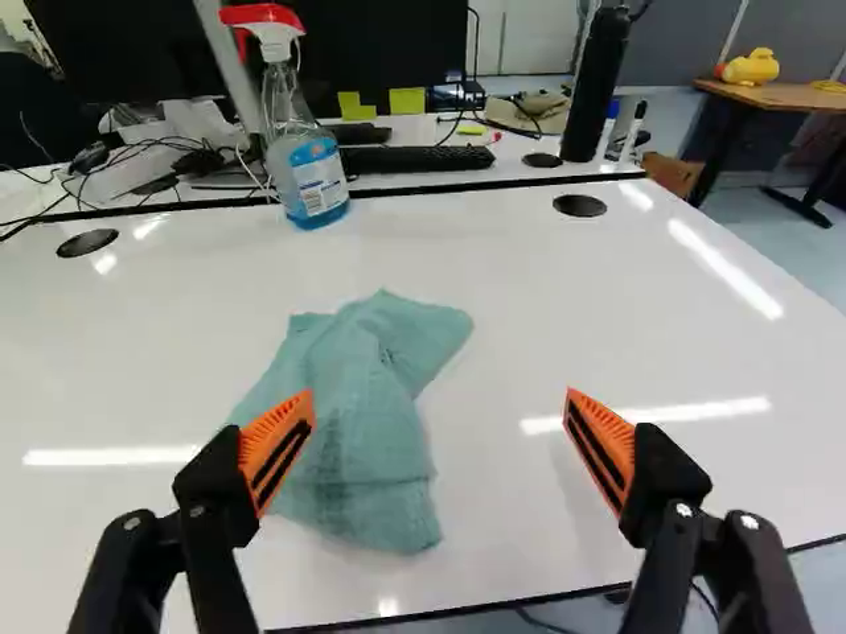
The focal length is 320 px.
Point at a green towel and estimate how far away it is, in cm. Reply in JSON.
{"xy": [357, 485], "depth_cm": 20.0}
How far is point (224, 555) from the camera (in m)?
0.092
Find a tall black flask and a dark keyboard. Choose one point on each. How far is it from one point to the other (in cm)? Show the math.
Tall black flask: pixel (606, 42), depth ≈ 55.3 cm
Dark keyboard: pixel (360, 159), depth ≈ 65.5 cm
Offset in the image plane ≈ 48.9 cm
Depth offset = 65.5 − 55.3 = 10.2 cm
Total distance = √(offset in the image plane² + depth offset²) = √(48.9² + 10.2²) = 50.0 cm
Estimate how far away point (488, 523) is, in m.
0.208
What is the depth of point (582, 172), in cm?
65.3
